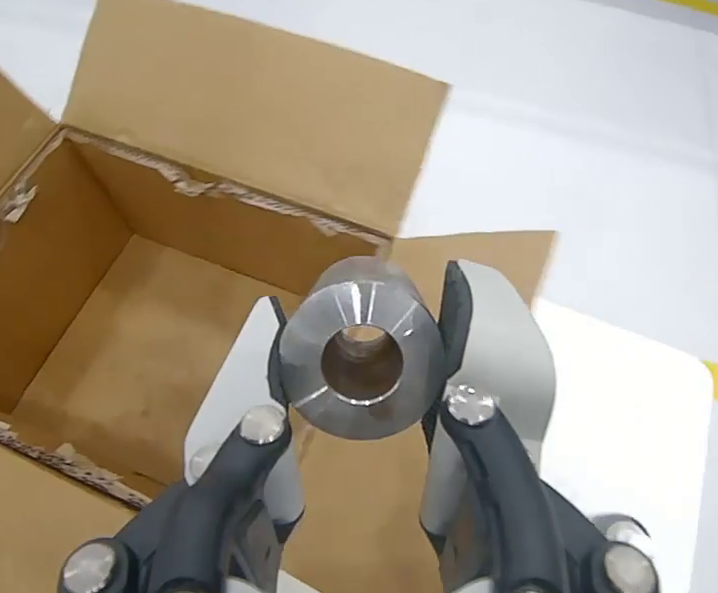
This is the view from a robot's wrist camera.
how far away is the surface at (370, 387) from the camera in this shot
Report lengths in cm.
It's about 11.4 cm away.
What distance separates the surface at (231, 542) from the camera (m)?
Somewhere near 0.074 m.
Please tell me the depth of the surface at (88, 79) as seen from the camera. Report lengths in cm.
39.6 cm or so.
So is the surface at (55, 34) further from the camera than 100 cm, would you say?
yep
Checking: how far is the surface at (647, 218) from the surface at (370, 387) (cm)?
Straight line: 144.2 cm.
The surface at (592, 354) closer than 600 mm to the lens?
yep
